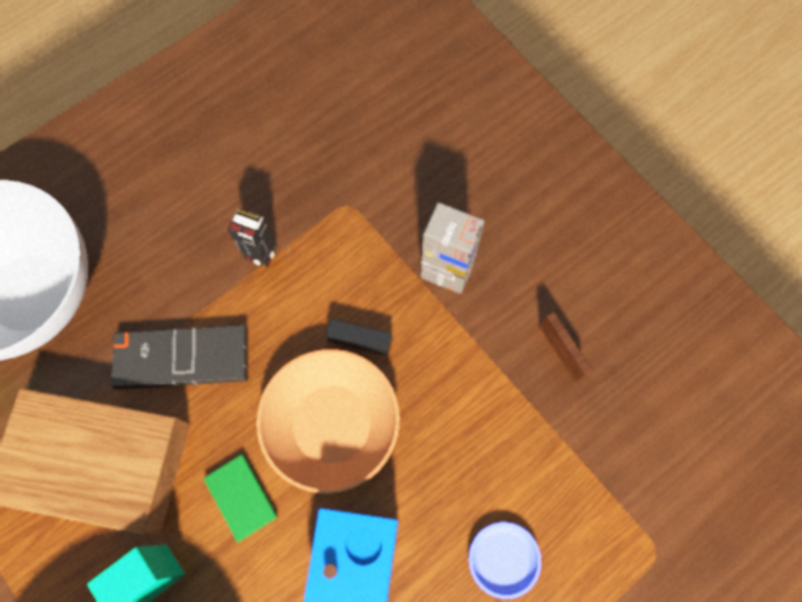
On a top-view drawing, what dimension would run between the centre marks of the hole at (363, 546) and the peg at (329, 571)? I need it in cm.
Approximately 2.8 centimeters.
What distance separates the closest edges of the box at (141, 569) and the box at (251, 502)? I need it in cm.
Approximately 4.8 centimeters.
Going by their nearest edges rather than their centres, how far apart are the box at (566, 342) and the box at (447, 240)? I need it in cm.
Approximately 7.4 centimeters.
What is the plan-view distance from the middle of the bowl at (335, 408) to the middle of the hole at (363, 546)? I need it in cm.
Approximately 10.0 centimeters.
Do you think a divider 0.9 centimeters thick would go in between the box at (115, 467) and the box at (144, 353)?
Yes.
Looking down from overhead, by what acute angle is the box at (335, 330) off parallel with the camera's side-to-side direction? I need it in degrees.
Approximately 14°.
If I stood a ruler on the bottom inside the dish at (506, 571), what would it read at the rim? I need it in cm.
Approximately 0.9 centimeters.
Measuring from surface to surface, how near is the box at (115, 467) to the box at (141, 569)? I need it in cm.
Approximately 1.0 centimeters.
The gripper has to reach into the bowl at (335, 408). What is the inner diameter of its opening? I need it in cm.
Approximately 10.9 centimeters.
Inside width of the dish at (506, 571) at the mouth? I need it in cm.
Approximately 5.2 centimeters.
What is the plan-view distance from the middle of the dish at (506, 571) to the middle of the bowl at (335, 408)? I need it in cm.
Approximately 17.5 centimeters.
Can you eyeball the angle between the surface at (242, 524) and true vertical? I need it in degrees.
Approximately 89°.
